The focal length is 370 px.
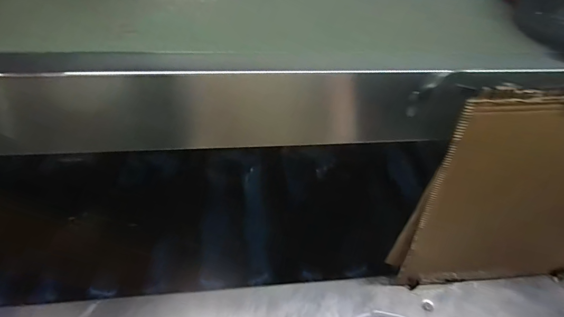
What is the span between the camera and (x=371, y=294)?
641 millimetres

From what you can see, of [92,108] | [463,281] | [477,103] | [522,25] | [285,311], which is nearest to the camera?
[477,103]

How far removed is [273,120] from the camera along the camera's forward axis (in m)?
0.821

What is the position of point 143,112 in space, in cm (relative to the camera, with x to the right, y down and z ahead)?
(-30.9, -10.3, 81.9)

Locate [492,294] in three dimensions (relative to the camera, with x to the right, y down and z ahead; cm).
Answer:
(38.4, 24.8, 66.3)

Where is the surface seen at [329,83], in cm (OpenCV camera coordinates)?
(9.9, -15.7, 76.3)

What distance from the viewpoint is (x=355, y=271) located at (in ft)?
2.357

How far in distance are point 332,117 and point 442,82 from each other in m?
0.397

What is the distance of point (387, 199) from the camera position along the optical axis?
2.390ft

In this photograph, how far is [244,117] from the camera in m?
0.835

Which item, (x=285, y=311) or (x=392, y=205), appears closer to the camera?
(x=285, y=311)

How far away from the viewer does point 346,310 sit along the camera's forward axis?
619 millimetres

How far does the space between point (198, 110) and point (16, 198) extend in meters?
0.397

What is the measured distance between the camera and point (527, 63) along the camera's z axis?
388mm

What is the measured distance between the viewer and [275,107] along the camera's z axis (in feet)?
2.676

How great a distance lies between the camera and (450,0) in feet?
1.897

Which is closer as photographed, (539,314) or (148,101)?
(539,314)

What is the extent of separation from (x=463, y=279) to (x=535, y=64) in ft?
1.442

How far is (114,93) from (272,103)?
0.335 metres

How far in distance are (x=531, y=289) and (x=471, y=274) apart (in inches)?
4.80

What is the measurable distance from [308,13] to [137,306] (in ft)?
1.775

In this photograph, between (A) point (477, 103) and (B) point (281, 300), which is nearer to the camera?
(A) point (477, 103)

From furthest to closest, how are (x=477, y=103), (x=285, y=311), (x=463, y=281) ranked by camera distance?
(x=463, y=281) → (x=285, y=311) → (x=477, y=103)
